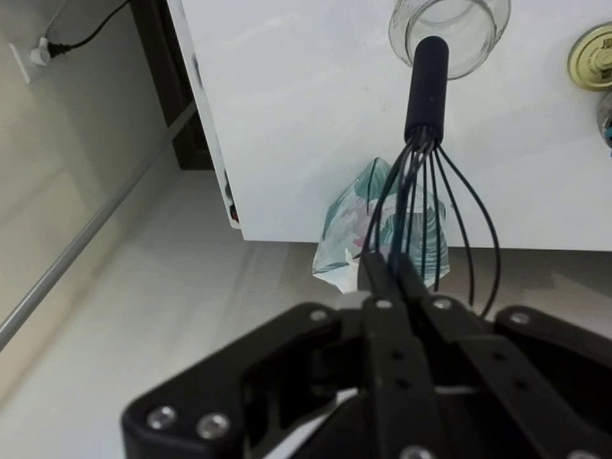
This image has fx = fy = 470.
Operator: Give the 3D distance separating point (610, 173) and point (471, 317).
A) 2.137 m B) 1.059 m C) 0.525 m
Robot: C)
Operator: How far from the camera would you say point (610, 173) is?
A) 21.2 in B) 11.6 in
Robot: A)
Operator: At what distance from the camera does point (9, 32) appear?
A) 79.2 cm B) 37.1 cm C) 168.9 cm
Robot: A)
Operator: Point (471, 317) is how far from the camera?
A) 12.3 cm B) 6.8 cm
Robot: A)
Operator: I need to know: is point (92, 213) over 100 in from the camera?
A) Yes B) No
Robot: B)
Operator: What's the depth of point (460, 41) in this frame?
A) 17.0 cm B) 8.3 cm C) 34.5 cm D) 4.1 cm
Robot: C)
